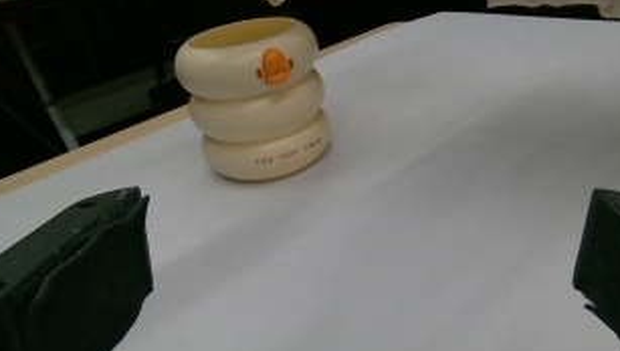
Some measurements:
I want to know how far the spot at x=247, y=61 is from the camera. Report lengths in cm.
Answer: I'd say 28.1 centimetres.
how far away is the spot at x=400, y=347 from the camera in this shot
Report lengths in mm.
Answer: I'd estimate 184 millimetres.
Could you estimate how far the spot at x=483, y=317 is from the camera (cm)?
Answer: Estimated at 19.0 centimetres.
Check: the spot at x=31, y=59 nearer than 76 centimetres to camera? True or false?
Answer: False
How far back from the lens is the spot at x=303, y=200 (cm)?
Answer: I'd estimate 29.8 centimetres.
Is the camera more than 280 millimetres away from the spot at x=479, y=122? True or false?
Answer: True
